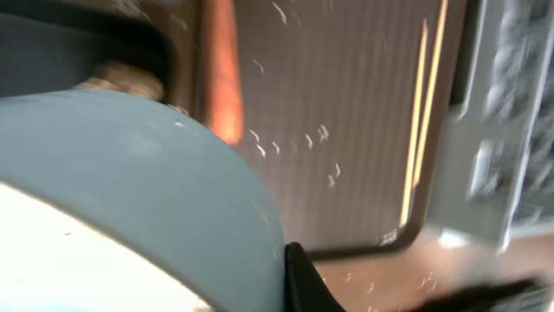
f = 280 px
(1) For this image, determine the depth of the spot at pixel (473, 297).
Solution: approximately 46.5 cm
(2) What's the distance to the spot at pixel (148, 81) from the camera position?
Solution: approximately 21.8 cm
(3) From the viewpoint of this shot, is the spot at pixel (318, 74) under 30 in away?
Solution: yes
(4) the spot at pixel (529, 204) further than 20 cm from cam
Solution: yes
